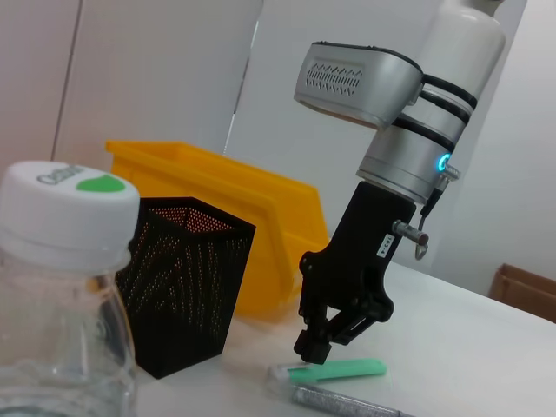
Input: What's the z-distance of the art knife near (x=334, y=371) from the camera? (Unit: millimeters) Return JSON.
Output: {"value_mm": 427}
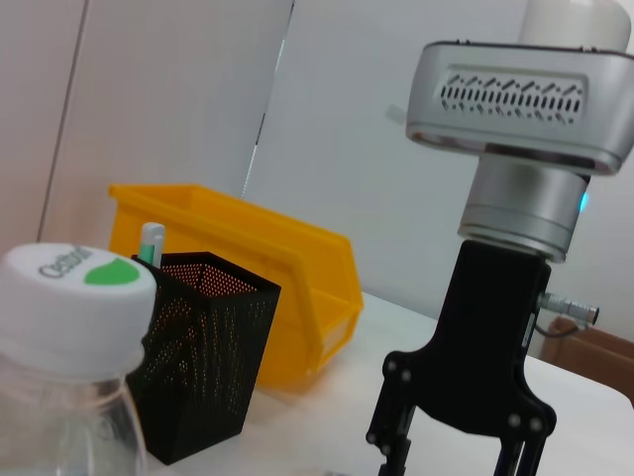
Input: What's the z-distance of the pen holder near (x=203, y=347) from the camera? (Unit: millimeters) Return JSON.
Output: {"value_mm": 356}
